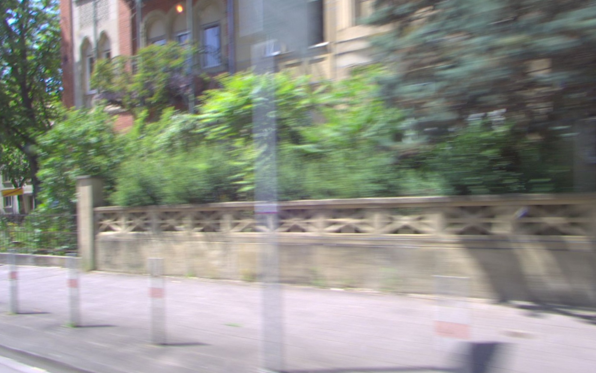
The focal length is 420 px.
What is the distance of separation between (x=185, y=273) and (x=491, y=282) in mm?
5397

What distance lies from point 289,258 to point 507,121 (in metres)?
4.82

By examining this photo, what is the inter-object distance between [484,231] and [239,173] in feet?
15.4

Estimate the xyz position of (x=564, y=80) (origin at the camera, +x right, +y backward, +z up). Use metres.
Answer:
(2.52, -4.09, 0.96)

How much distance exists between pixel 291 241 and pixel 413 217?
6.76 ft

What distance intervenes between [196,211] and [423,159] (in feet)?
15.6

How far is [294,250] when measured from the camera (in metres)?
7.03

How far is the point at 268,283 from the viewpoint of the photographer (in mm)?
7149

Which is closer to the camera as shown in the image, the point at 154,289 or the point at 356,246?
the point at 356,246

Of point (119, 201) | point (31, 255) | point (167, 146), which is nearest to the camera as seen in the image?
point (119, 201)

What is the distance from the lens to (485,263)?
5.75m

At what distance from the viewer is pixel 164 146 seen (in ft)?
41.5

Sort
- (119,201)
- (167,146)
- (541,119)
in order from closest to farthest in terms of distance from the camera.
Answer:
1. (541,119)
2. (119,201)
3. (167,146)

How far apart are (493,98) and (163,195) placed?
20.3 feet

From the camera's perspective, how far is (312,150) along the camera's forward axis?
8.30 m

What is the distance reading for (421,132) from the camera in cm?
594

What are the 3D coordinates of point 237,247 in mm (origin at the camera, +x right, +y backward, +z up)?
(-1108, -7557, -1060)

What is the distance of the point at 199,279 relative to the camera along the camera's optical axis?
7.79 m

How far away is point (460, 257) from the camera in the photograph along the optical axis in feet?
19.2

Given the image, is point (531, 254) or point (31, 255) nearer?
point (531, 254)

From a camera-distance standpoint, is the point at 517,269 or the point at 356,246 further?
the point at 356,246

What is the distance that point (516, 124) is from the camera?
24.9ft

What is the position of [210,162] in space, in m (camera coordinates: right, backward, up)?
(-1.76, -8.42, 0.45)
